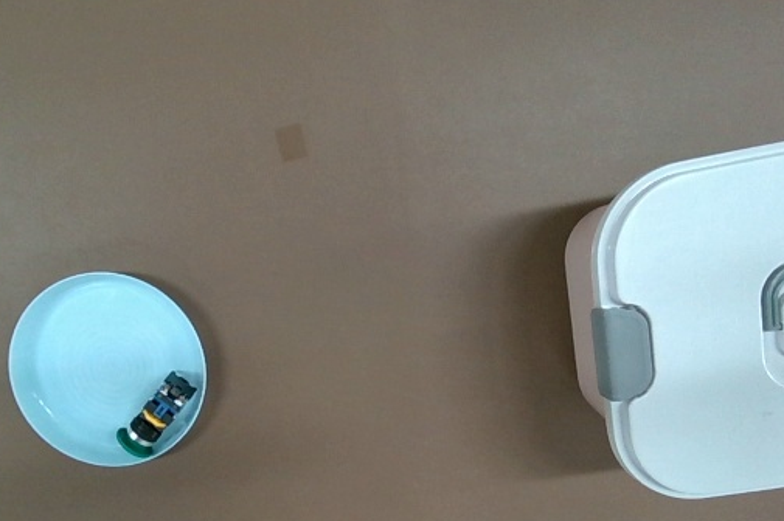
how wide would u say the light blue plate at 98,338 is Approx. 18 cm.
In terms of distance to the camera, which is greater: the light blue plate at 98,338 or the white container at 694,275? The light blue plate.
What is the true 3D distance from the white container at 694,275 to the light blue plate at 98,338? Approx. 49 cm.
